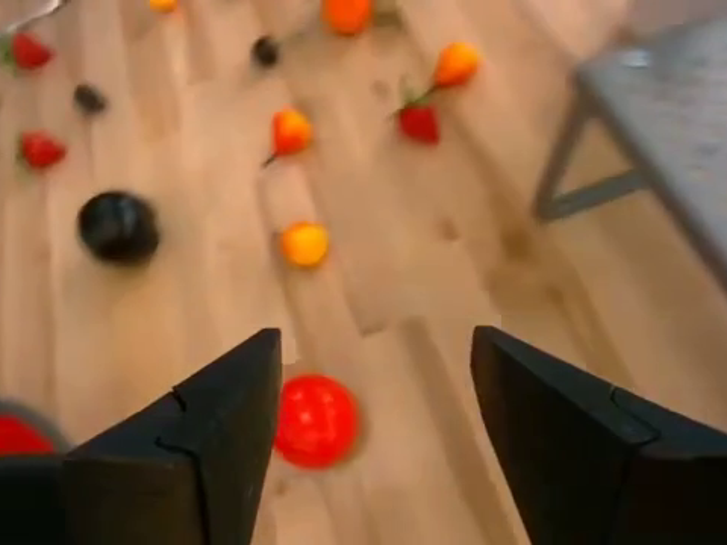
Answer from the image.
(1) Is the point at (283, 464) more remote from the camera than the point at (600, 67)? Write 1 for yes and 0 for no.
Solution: 1
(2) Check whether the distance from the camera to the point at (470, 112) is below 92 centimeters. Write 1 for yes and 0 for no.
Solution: 1
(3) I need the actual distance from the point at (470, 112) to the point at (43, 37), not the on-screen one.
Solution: Close to 46.3 centimeters.
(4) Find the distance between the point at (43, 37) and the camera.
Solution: The depth is 51.0 centimeters.
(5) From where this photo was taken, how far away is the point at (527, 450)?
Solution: 8.4 centimeters, roughly.
